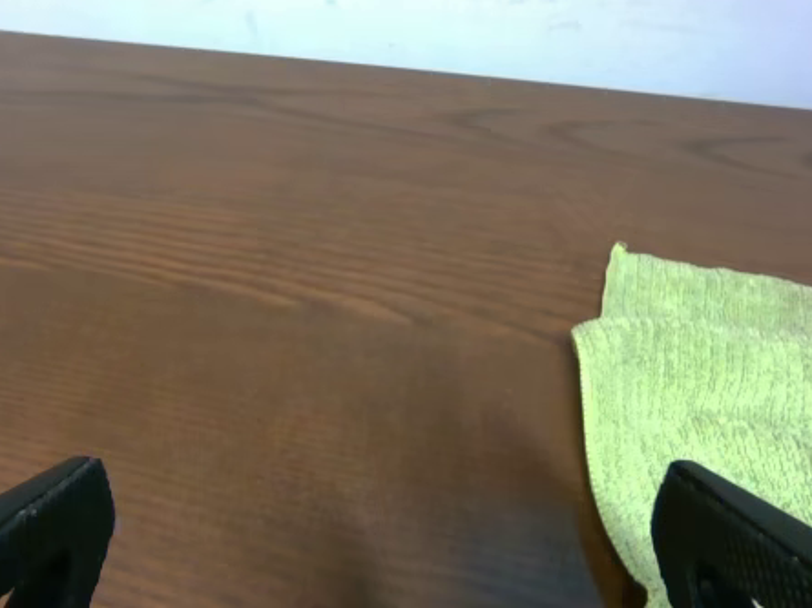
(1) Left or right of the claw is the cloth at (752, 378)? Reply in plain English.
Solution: With the gripper as reference, the cloth at (752, 378) sits to the right.
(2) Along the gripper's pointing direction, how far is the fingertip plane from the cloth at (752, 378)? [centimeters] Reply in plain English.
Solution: The remaining forward travel before the fingers are even with the cloth at (752, 378) is 17.3 cm.
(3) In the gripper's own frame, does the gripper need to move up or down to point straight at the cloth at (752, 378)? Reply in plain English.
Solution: In the gripper frame, the vertical direction toward the cloth at (752, 378) is down.
